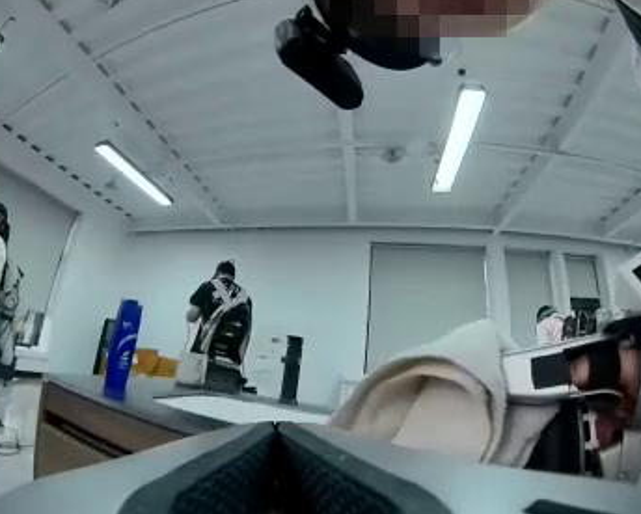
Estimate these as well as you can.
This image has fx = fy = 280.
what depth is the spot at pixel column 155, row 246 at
Its depth is about 4475mm.

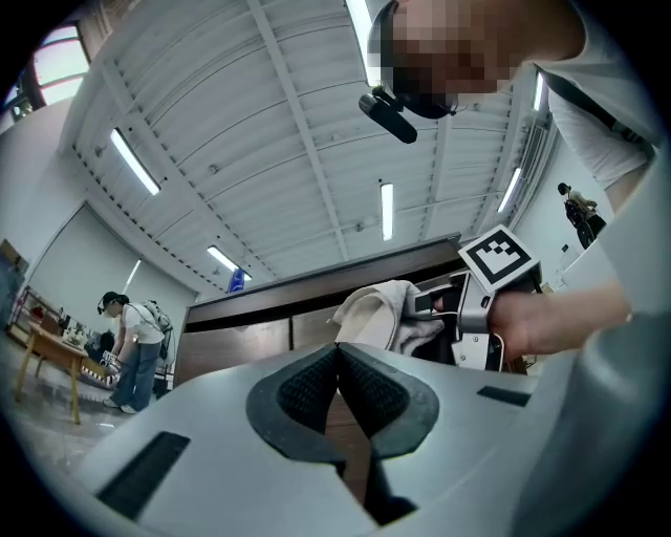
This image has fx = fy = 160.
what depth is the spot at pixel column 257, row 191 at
Its depth is about 2299mm.

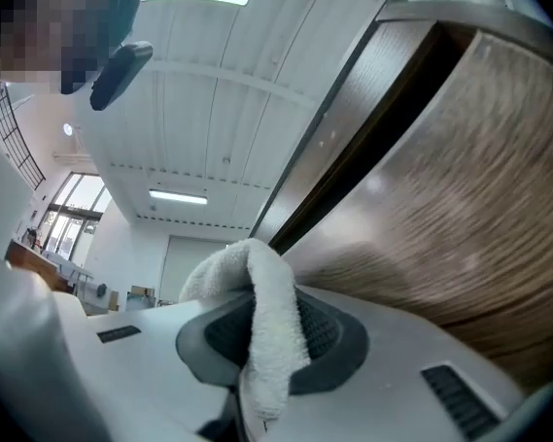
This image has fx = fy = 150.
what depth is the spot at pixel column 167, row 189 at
Its depth is about 2893mm.

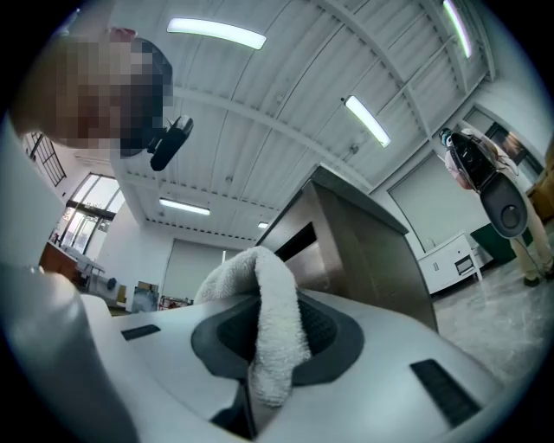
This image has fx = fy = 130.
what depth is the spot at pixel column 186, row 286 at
Its depth is about 3421mm.

